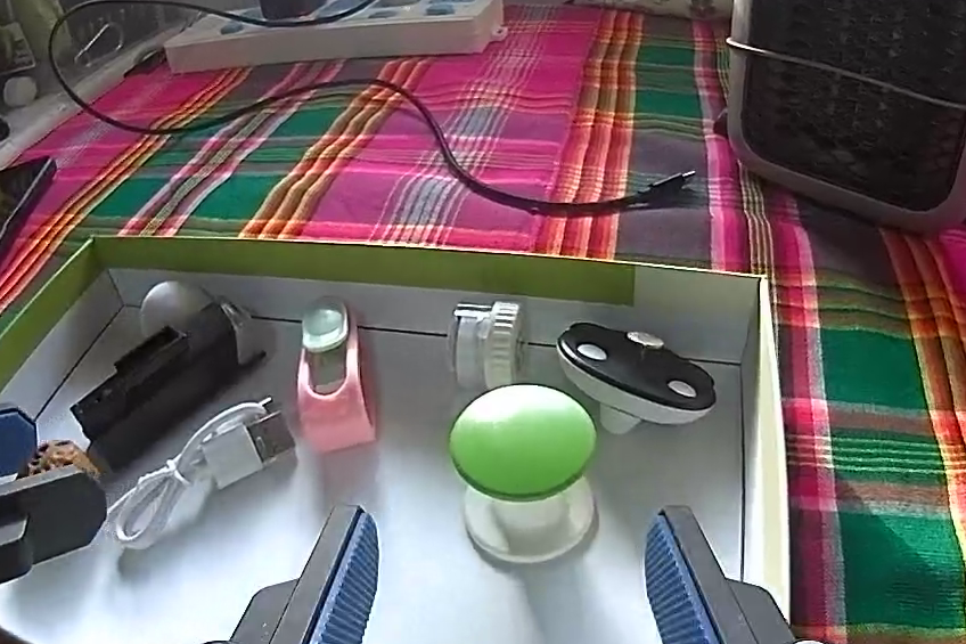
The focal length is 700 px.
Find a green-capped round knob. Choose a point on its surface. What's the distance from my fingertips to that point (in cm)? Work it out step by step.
Where the fingertips would meet: pixel (509, 541), depth ≈ 12.9 cm
Green-capped round knob: pixel (520, 445), depth ≈ 15.5 cm
Ahead = object depth - fingertip depth = 15.5 - 12.9 = 2.6 cm
Right of the fingertips ≈ 0.2 cm
Down from the fingertips ≈ -1.5 cm
Total distance = √(ahead² + right² + down²) = √(2.6² + 0.2² + (-1.5)²) = 3.0 cm
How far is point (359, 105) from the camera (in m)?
0.370
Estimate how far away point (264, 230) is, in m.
0.284
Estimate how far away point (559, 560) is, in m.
0.166
